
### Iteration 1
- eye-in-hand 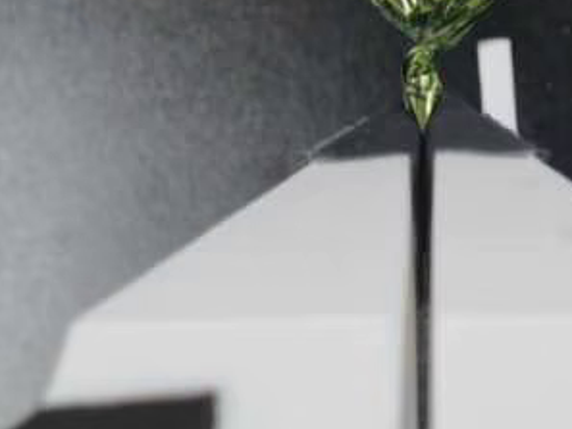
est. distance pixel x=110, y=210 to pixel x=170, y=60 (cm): 4.8
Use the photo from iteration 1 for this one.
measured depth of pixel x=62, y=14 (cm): 37.5

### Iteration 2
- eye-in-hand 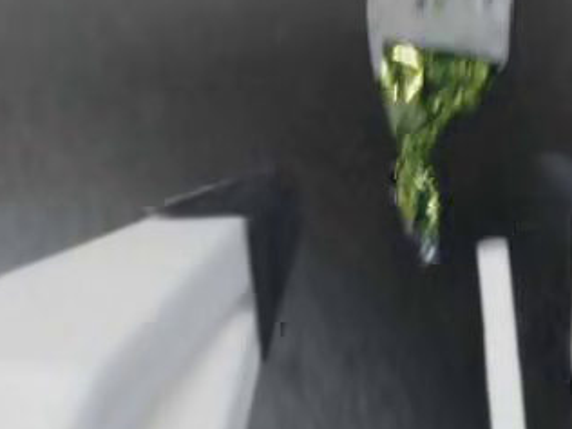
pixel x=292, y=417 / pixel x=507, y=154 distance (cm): 10.9
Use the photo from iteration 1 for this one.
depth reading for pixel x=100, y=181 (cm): 36.0

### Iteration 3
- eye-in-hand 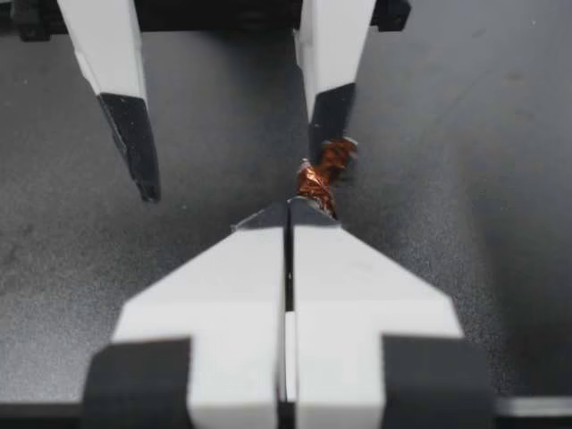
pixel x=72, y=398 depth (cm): 33.3
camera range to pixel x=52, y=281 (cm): 38.0
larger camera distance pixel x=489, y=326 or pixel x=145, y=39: pixel x=145, y=39
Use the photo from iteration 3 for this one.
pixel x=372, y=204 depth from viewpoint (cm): 38.8
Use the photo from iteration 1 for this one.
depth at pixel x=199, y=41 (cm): 36.5
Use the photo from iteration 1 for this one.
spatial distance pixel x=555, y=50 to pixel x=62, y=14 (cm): 14.8
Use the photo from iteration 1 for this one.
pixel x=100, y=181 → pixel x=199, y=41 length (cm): 5.0
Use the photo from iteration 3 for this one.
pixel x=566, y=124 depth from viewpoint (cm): 41.4
